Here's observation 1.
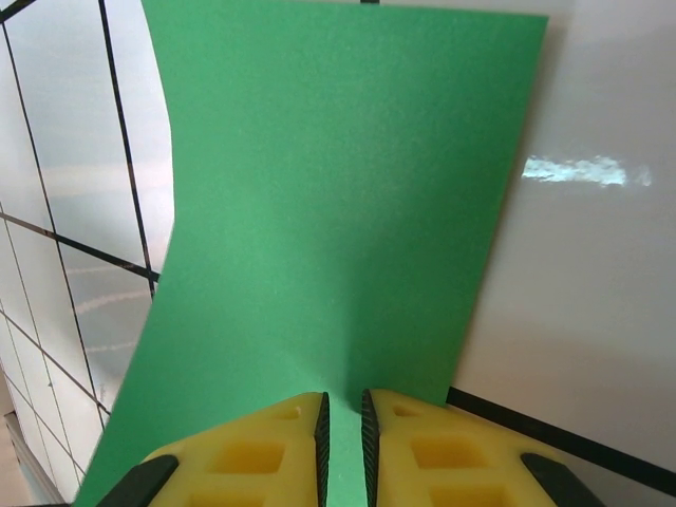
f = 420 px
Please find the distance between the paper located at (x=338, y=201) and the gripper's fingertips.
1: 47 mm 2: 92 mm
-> 1
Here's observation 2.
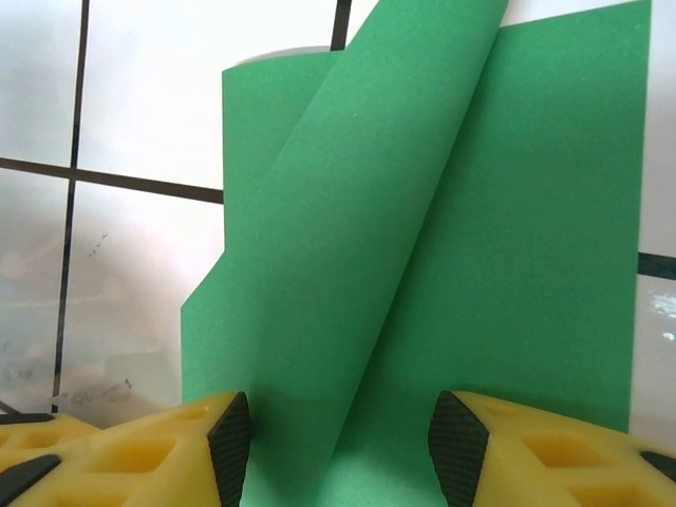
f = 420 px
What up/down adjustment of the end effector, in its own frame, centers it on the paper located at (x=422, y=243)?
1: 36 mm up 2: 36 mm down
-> 1
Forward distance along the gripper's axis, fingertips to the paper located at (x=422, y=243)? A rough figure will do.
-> 12 mm.
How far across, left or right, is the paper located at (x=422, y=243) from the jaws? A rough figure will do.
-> 16 mm right.
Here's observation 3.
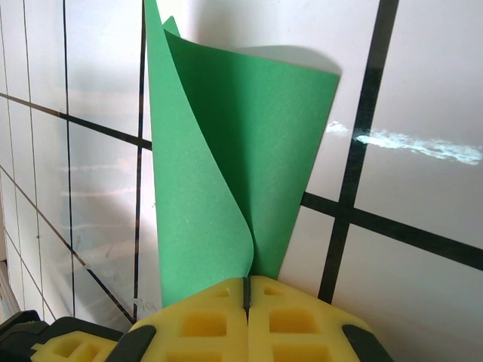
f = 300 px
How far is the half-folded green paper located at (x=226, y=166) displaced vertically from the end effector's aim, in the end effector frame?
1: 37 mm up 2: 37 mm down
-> 1
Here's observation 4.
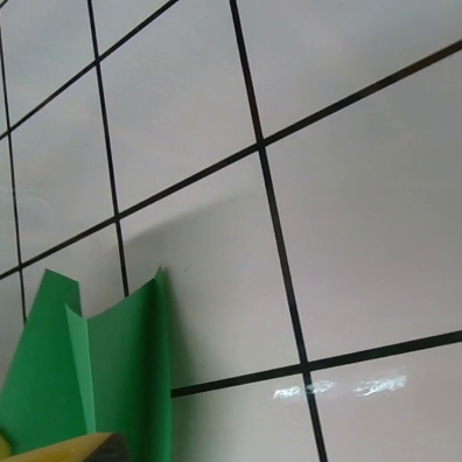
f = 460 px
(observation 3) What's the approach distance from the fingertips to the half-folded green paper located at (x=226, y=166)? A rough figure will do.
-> 16 mm.
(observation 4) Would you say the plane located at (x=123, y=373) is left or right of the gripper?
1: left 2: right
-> 1
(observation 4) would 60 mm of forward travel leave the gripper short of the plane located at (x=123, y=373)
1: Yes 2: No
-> 1
